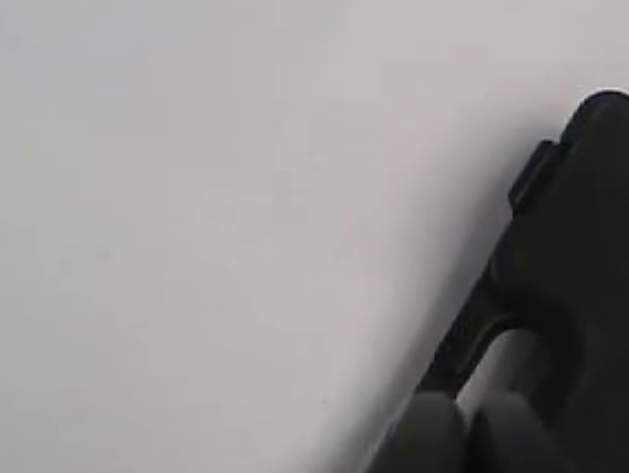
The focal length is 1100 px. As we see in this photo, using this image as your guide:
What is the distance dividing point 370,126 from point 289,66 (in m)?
0.044

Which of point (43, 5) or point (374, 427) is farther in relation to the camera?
point (43, 5)

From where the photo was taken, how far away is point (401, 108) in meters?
0.448

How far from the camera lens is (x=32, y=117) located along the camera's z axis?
476mm

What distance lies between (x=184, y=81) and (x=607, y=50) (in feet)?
0.574

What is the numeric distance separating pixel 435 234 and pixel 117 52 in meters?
0.157

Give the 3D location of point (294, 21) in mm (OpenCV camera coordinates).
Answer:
(-8, -90, 467)

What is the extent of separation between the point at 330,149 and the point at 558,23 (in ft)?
0.351

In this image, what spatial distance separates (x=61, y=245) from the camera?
459 millimetres

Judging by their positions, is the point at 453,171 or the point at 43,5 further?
the point at 43,5

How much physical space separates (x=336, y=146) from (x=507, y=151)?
0.069 metres

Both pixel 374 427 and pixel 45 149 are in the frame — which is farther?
pixel 45 149

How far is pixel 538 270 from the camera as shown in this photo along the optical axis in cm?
36.3

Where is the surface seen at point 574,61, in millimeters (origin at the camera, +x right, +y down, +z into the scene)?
(105, -71, 439)

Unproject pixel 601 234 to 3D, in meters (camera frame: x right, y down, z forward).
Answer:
(0.096, -0.001, 0.361)

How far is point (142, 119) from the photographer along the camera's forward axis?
46.7cm

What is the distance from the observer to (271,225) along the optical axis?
445 millimetres

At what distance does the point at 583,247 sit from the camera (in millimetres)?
361

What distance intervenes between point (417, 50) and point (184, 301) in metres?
0.138

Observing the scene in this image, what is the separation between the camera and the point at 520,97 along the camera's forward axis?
440 millimetres

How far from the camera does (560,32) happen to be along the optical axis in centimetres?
44.4
